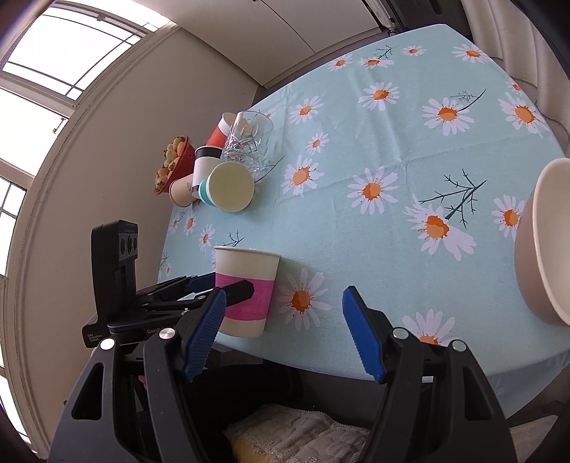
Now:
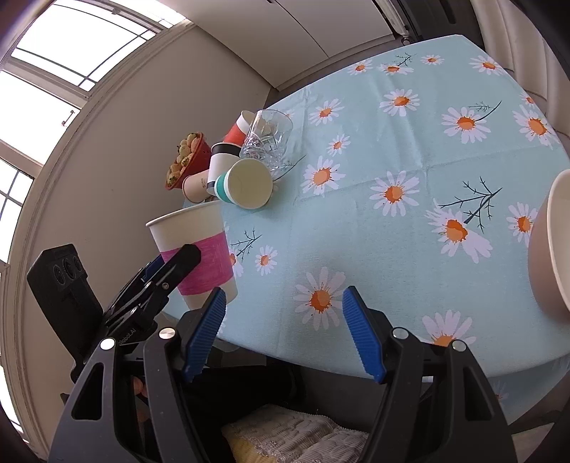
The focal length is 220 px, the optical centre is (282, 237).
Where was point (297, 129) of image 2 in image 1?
[278, 129]
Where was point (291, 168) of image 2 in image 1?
[272, 168]
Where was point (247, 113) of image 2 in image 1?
[228, 115]
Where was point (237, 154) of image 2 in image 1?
[219, 157]
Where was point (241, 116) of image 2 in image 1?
[223, 119]
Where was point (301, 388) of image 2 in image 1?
[298, 385]
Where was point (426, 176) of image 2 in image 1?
[405, 171]
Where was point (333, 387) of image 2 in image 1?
[330, 383]
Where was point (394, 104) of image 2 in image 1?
[373, 98]
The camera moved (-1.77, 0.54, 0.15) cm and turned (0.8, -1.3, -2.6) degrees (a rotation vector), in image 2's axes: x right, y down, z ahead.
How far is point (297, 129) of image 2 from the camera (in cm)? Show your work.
Same point in image 1: (278, 129)
Lens distortion: too large to triangulate
Depth ≈ 35.4 cm
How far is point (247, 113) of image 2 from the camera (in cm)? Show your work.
Same point in image 1: (228, 115)
Lens distortion: too large to triangulate
Depth ≈ 37.5 cm
